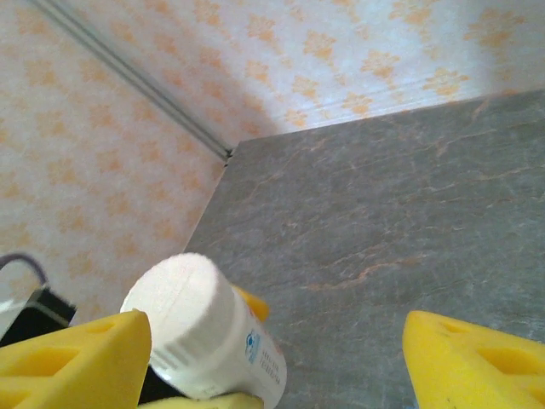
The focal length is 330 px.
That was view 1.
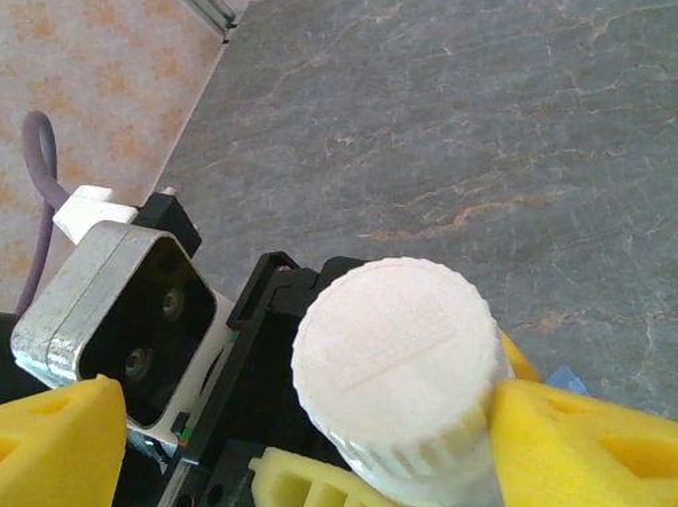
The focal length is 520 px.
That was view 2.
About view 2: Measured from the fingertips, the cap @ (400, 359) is 0.019 metres away.
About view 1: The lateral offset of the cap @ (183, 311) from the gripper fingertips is 0.033 metres to the left.
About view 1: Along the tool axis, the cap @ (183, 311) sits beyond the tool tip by 0.019 metres.
